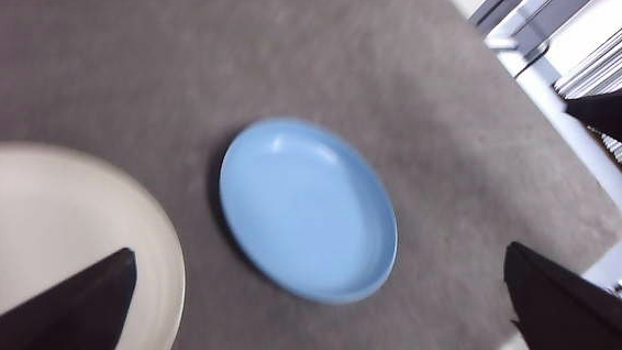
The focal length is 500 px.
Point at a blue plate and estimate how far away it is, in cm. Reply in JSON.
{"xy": [309, 208], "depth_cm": 50.8}
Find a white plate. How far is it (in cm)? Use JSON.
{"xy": [41, 250], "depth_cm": 35.8}
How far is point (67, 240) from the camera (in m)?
0.370
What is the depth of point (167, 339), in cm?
35.6
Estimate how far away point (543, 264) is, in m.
0.107
